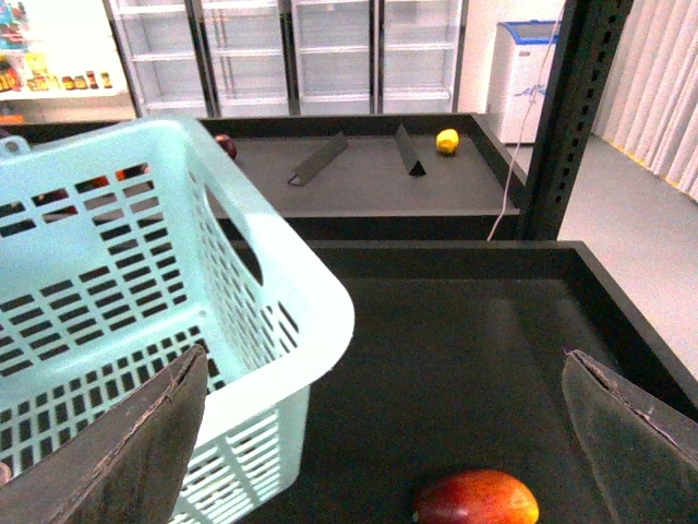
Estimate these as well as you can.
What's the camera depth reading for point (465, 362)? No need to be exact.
61 centimetres
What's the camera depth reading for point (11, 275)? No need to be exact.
34 centimetres
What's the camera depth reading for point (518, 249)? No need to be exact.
74 centimetres
